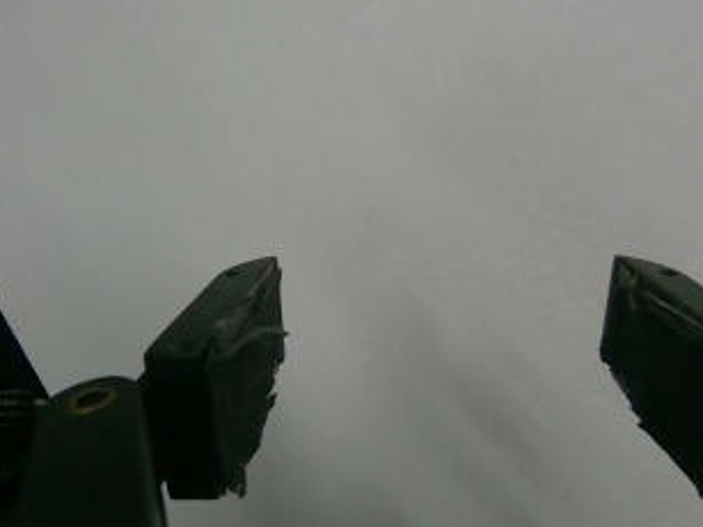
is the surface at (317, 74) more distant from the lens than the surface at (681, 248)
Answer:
yep
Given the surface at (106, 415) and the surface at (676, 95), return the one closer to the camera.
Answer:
surface at (106, 415)
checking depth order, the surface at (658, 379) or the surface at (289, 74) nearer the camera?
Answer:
surface at (658, 379)
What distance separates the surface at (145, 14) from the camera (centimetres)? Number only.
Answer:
23.0
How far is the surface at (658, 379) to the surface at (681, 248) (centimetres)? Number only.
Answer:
11.1
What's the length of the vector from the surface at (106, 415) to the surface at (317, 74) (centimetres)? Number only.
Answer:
17.3
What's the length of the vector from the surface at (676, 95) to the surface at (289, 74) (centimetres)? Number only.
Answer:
15.6
